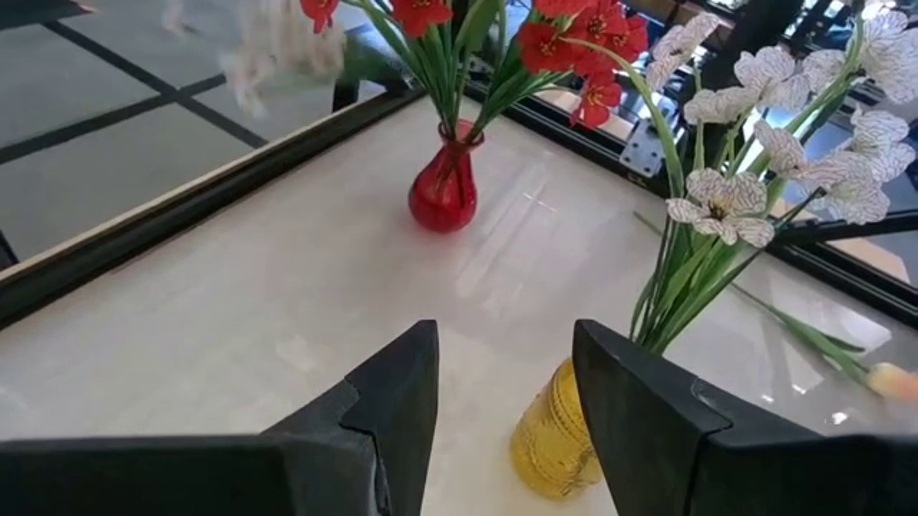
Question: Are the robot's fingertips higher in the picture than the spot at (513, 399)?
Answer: Yes.

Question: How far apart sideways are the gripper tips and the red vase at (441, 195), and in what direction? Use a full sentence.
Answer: In the left-right direction, the red vase at (441, 195) is displaced from the claw by 3.3 cm to the left.

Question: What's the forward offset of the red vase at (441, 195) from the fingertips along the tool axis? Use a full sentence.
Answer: For the fingertips to be even with the red vase at (441, 195), the arm must advance 34.6 cm.

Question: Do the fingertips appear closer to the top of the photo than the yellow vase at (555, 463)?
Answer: Yes.

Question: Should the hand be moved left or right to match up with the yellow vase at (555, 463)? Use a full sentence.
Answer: To line up with the yellow vase at (555, 463), the gripper must shift right.

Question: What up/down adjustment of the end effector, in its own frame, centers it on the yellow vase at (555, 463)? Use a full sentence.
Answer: For the arm to point straight at the yellow vase at (555, 463), its up/down shift in the tool frame is 16.2 cm down.

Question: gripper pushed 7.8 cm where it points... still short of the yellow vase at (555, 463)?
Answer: yes

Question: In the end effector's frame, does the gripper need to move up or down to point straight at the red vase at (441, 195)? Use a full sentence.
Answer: To aim directly at the red vase at (441, 195), the end effector must shift, in its own frame, down.

